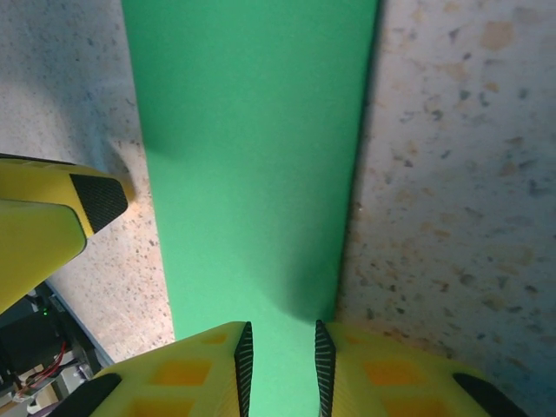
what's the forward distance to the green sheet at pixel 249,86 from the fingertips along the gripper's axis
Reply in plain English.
The fingertips would draw level with the green sheet at pixel 249,86 after a forward move of 2.4 cm.
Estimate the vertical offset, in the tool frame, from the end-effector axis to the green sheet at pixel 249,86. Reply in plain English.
The up/down move of the end effector in its own frame that lines it up with the green sheet at pixel 249,86 is 6.3 cm up.
